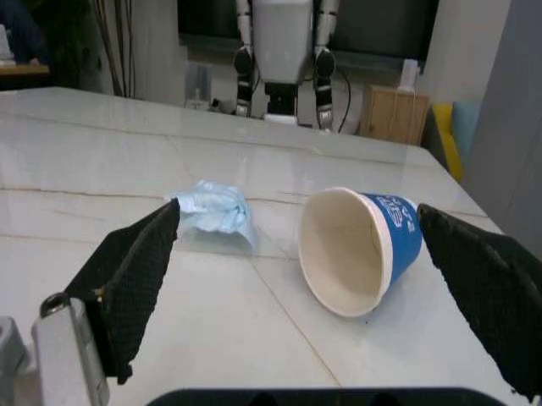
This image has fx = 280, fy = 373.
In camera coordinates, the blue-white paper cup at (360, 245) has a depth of 24.8 cm.
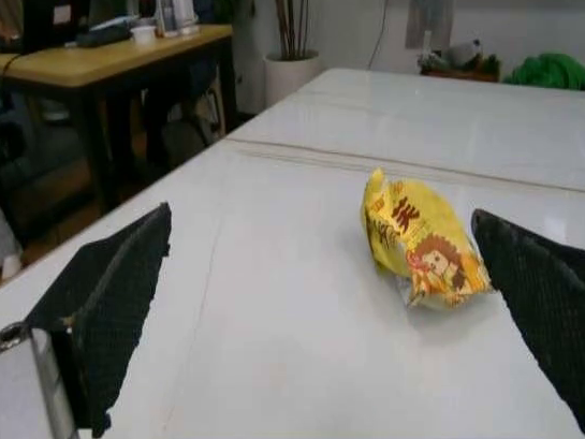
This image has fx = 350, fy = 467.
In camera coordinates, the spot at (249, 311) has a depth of 25.8 cm.
